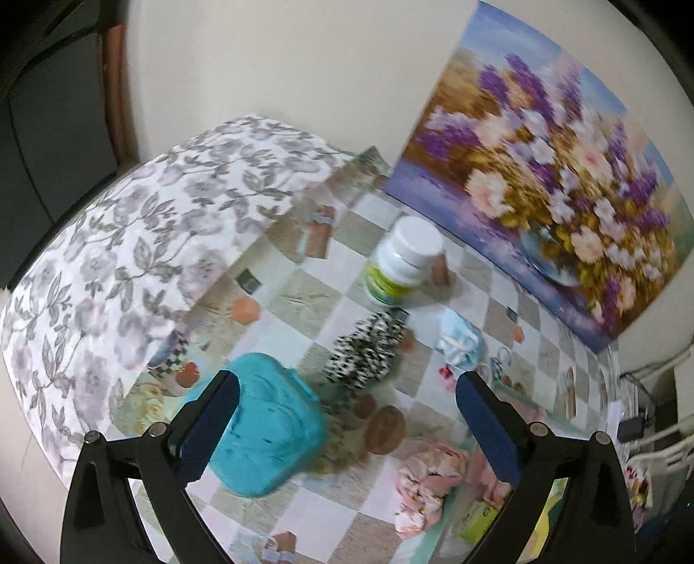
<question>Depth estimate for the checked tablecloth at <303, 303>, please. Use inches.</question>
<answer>11.2 inches.</answer>
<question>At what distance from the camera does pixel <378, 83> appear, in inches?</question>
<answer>14.2 inches.</answer>
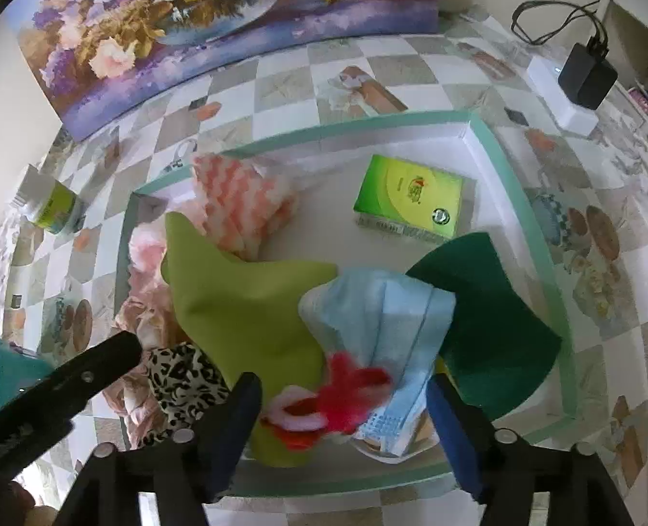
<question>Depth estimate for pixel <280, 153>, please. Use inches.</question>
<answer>8.5 inches.</answer>
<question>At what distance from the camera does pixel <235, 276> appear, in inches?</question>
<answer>5.7 inches.</answer>
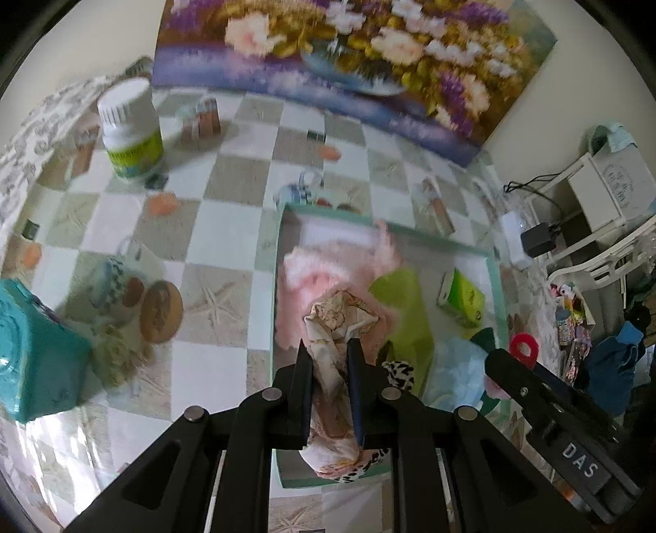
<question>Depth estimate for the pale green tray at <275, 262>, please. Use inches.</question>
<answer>7.4 inches.</answer>
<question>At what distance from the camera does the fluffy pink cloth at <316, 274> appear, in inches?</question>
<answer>7.5 inches.</answer>
